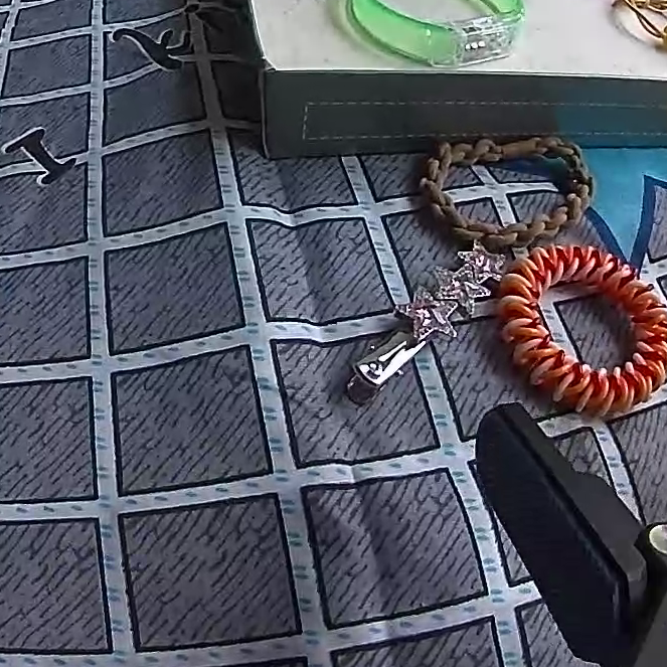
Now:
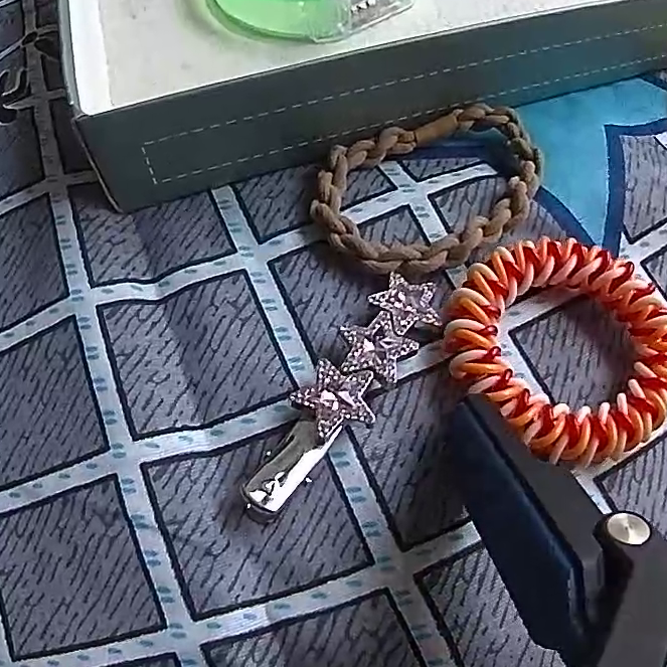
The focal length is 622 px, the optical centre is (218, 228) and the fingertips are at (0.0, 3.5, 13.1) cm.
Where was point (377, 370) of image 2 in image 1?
[460, 303]
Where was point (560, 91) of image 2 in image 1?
[615, 143]
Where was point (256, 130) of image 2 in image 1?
[388, 116]
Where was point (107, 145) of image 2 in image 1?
[278, 98]
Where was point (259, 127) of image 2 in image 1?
[391, 114]
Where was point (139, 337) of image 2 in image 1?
[277, 249]
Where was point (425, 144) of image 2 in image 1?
[508, 157]
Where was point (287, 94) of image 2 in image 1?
[422, 92]
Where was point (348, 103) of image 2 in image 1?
[461, 111]
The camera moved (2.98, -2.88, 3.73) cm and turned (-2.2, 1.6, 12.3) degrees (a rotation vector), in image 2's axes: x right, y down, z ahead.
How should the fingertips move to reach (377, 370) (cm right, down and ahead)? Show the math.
Match in image 1: (460, 303)
Lens distortion: noticeable, but triangulation still works here
Corrected for the turn = (460, 303) rotated by (2.2, -1.6, -12.3) degrees = (448, 228)
Shift in y = 228 - 370 = -142 px
Pixels from centre = 228 - 228 = 0 px
Depth = (focal length * move down - pixels from centre * move ahead) / shift = (622 * (-2.88) - 0 * 3.73) / (-142) = (-1791.36 - 0) / (-142) = -1791.36 / (-142) = 12.6 cm
Right of the camera ≈ 3.4 cm
Down from the camera ≈ 3.0 cm
From the fingertips = (right, down, depth) - fingertips = (3.4, 3.0, 12.6) - (0.0, 3.5, 13.1) = (3.4, -0.5, -0.5) cm
If I closed now, would that point be between the fingertips? maybe
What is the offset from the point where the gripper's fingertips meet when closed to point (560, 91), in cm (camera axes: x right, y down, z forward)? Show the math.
Match in image 1: (615, 143)
Lens distortion: too large to triangulate
Depth by eye ≈ 15.9 cm
Right of the camera ≈ 10.0 cm
Down from the camera ≈ -4.0 cm
From the fingertips = (right, down, depth) - fingertips = (10.0, -4.0, 15.9) - (0.0, 3.5, 13.1) = (10.0, -7.5, 2.8) cm
If I closed now, would that point be between the fingertips? no
